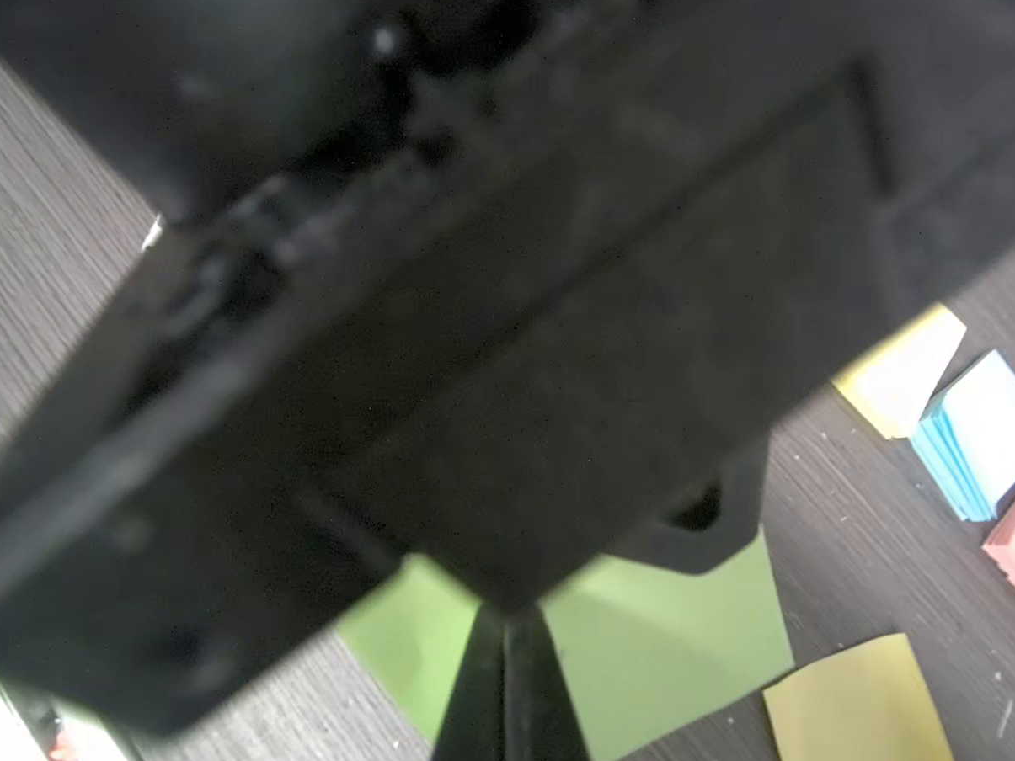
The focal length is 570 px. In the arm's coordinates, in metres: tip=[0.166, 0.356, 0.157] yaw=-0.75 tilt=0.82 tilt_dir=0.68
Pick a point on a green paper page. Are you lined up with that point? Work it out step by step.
Green paper page: at (668, 641)
Where the gripper would land if lowered straight down: (465, 573)
Offset right in the image: about 0.033 m
Offset up in the image: about -0.005 m
Image right, in the arm's axes = (cos(yaw), sin(yaw)) = (cos(-0.75), sin(-0.75)) = (0.732, -0.682)
Image up, in the arm's axes = (-sin(yaw), cos(yaw)) = (0.682, 0.732)
Move = offset right * image right + offset up * image up = 0.033 * (0.732, -0.682) + (-0.005) * (0.682, 0.732) = (0.021, -0.026) m
New position = tip + move = (0.166, 0.356) + (0.021, -0.026) = (0.187, 0.330) m
Length of the move = sqrt(0.021^2 + (-0.026)^2) = 0.033 m
Lined up (within 0.02 m)? 0.033 >= 0.02, so no
